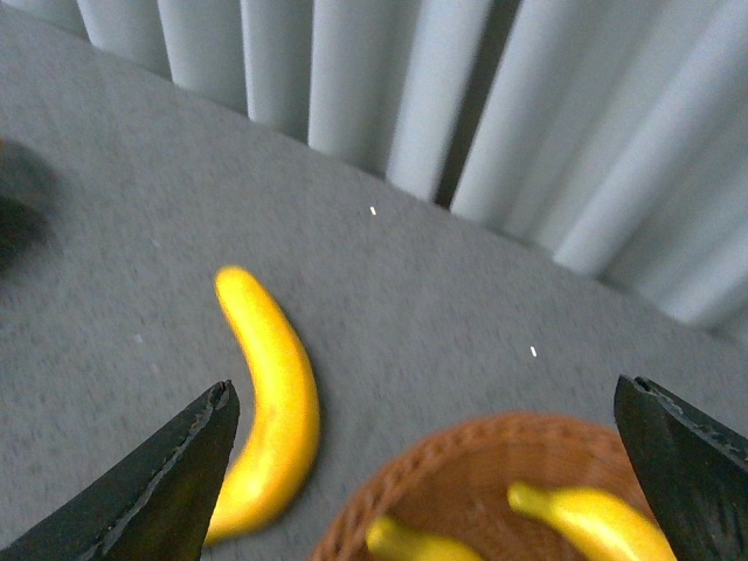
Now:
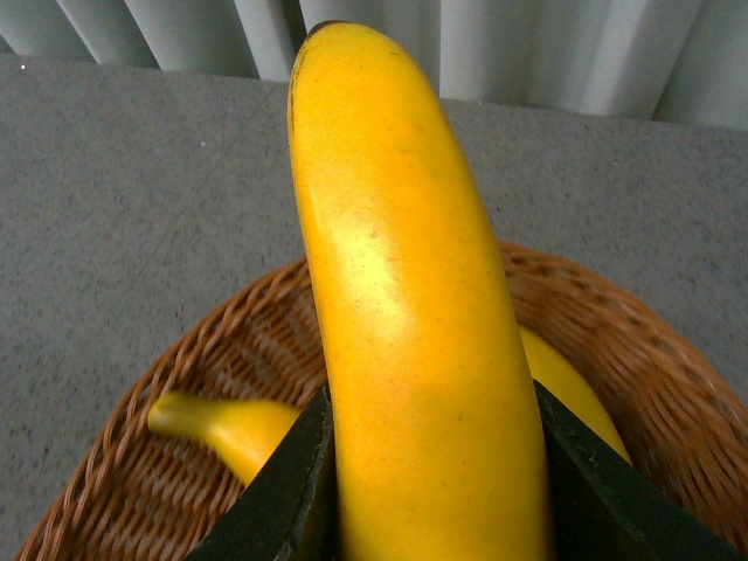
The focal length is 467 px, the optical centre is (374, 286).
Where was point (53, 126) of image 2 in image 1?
[208, 169]
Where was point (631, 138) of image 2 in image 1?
[717, 354]
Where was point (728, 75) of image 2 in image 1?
out of view
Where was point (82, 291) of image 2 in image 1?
[234, 355]
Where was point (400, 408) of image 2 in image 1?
out of view
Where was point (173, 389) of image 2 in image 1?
[382, 516]
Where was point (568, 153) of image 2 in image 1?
[667, 353]
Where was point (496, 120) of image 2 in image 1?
[607, 300]
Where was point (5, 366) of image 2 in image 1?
[157, 412]
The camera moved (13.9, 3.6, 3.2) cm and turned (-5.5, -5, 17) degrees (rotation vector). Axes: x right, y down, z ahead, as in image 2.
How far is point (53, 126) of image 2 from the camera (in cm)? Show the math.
In image 1: (208, 169)
Lens distortion: small
Without the rotation = (208, 169) rotated by (5.5, 5, -17) degrees = (216, 173)
Disparity in x = 216 − 53 = 163 px
Pixels from centre = 216 − 374 = -158 px
Depth = (focal length × move right − pixels from centre × move ahead) ÷ disparity = (467 × 13.9 − (-158) × 3.2) ÷ 163 = (6491.3 − (-505.6)) ÷ 163 = 6996.9 ÷ 163 = 42.9 cm
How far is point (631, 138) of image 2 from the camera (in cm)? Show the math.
In image 1: (717, 354)
Lens distortion: small
Without the rotation = (717, 354) rotated by (5.5, 5, -17) degrees = (783, 196)
Disparity in x = 783 − 631 = 152 px
Pixels from centre = 783 − 374 = 409 px
Depth = (focal length × move right − pixels from centre × move ahead) ÷ disparity = (467 × 13.9 − 409 × 3.2) ÷ 152 = (6491.3 − 1308.8) ÷ 152 = 5182.5 ÷ 152 = 34.1 cm
